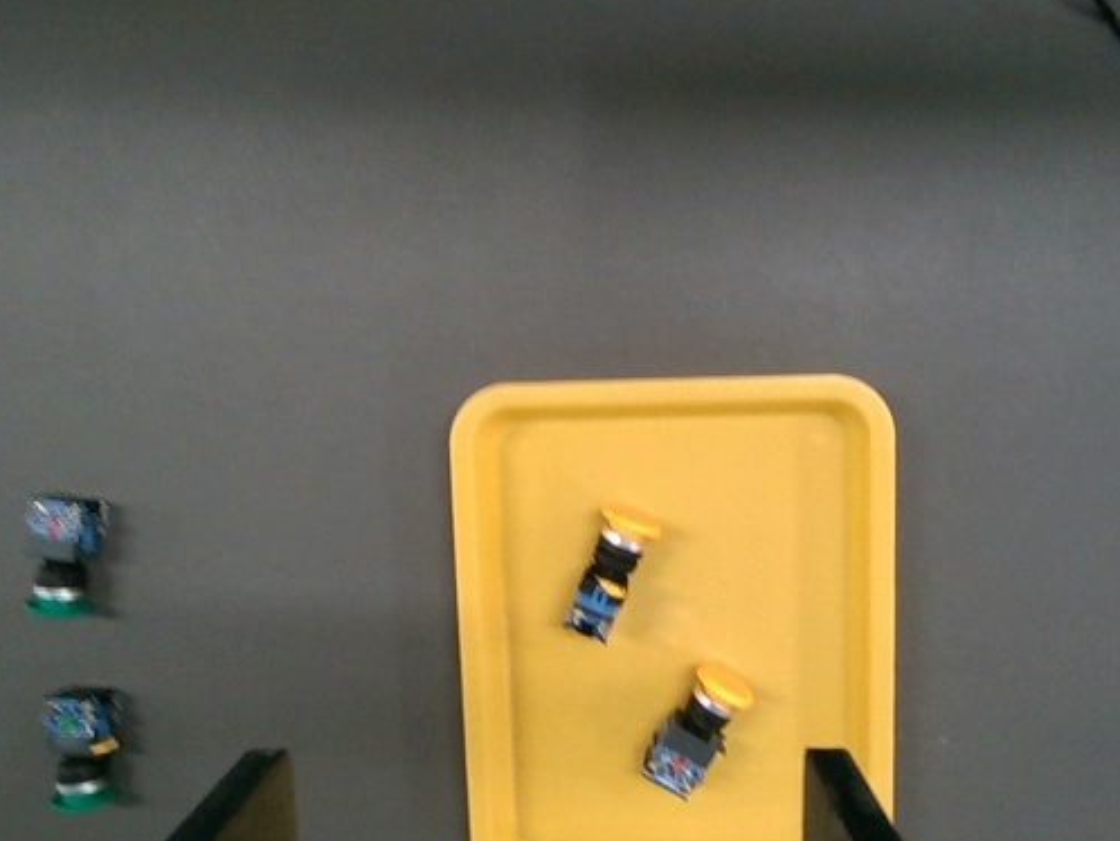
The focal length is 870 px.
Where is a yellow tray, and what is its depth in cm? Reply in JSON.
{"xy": [765, 471], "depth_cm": 54.4}
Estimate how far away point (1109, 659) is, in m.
0.539
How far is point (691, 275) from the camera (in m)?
0.540
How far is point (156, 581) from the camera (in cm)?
59.4
